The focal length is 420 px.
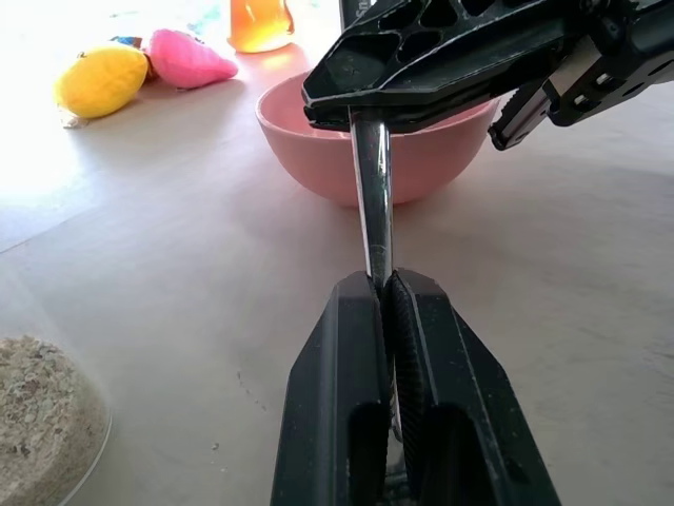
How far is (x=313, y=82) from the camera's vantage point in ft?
0.328

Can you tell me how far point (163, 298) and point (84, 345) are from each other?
40 millimetres

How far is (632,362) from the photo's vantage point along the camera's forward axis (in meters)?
0.151

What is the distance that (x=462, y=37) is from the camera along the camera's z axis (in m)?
0.094

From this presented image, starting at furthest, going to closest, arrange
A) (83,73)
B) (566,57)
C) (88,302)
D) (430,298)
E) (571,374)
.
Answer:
1. (83,73)
2. (88,302)
3. (571,374)
4. (566,57)
5. (430,298)

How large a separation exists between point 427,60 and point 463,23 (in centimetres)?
1.2

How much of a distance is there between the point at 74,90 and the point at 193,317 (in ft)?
1.084

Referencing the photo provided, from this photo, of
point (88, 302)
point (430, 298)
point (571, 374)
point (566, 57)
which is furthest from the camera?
point (88, 302)

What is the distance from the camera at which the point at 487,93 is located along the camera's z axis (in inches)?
4.32

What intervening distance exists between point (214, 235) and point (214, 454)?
13.4cm

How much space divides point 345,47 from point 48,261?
229mm

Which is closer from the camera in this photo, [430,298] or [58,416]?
[430,298]

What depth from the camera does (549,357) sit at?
0.511 ft

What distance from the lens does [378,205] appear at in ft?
0.328

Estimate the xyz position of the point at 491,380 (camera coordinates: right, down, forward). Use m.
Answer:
(0.024, 0.020, 0.065)

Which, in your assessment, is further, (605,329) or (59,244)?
(59,244)

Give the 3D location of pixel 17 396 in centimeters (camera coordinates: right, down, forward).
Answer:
(-10.2, 4.5, 12.9)

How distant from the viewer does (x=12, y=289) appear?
8.84 inches

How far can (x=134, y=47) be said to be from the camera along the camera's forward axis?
1.414ft

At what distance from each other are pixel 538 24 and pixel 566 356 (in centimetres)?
11.6

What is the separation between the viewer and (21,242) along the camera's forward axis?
258 mm

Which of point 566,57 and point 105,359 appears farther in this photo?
point 105,359

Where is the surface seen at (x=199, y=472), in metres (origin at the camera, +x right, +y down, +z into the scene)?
(-0.047, 0.074, 0.139)
